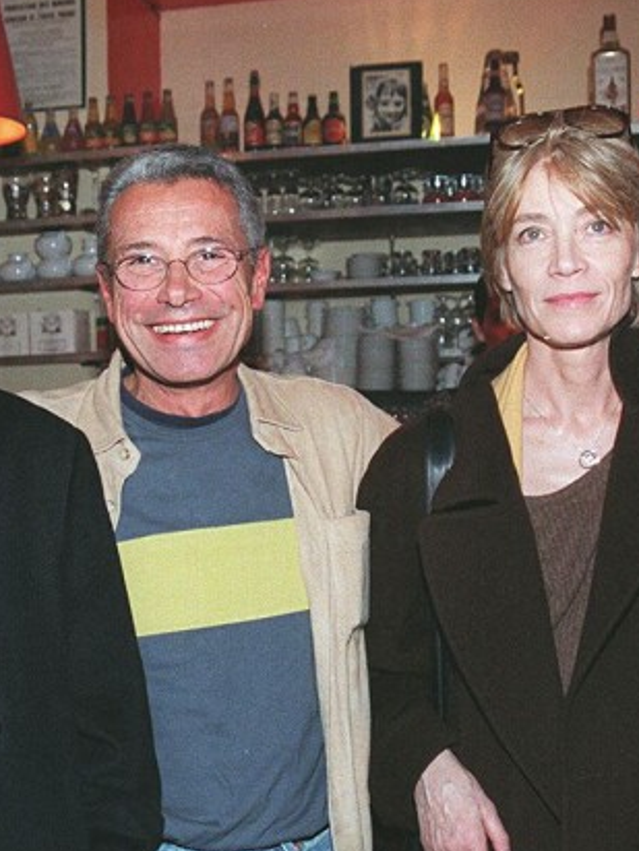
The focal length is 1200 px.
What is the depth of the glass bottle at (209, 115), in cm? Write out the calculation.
Edges: (209, 80), (209, 149)
Real size: about 33.1 cm
Apparent size = 149 - 80 = 69 px
Distance from the camera = focal length * real size / apparent size = 1200 * 33.1 / 69 = 575.7 cm
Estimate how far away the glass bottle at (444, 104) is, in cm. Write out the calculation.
Edges: (444, 62), (444, 138)
Real size: about 34.3 cm
Apparent size = 138 - 62 = 76 px
Distance from the camera = focal length * real size / apparent size = 1200 * 34.3 / 76 = 541.6 cm
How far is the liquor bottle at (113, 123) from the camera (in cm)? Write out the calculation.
Edges: (110, 92), (110, 147)
Real size: about 25.9 cm
Apparent size = 147 - 92 = 55 px
Distance from the camera = focal length * real size / apparent size = 1200 * 25.9 / 55 = 565.1 cm
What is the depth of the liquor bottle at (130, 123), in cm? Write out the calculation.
Edges: (129, 93), (129, 146)
Real size: about 24.8 cm
Apparent size = 146 - 93 = 53 px
Distance from the camera = focal length * real size / apparent size = 1200 * 24.8 / 53 = 561.5 cm
